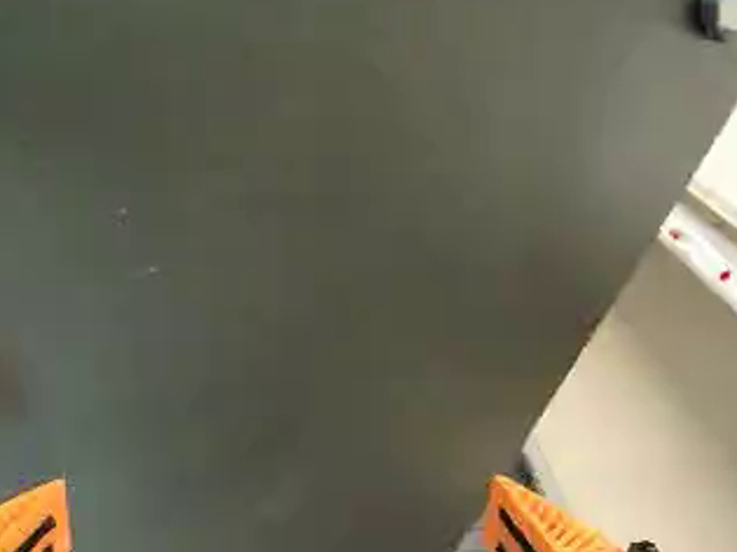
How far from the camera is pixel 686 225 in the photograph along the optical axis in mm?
949

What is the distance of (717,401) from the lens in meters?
1.015

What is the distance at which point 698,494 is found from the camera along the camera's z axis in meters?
0.986

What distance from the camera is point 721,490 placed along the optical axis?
0.953m

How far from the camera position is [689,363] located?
109.7 cm
